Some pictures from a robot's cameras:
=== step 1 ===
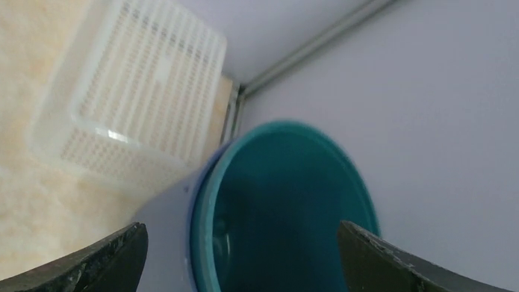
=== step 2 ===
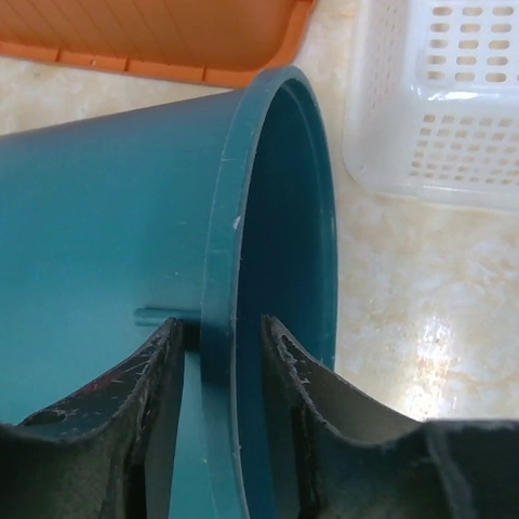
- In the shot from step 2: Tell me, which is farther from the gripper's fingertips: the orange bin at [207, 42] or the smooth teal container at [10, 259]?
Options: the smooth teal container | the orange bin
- the orange bin
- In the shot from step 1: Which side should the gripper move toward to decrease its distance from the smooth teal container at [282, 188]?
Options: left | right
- right
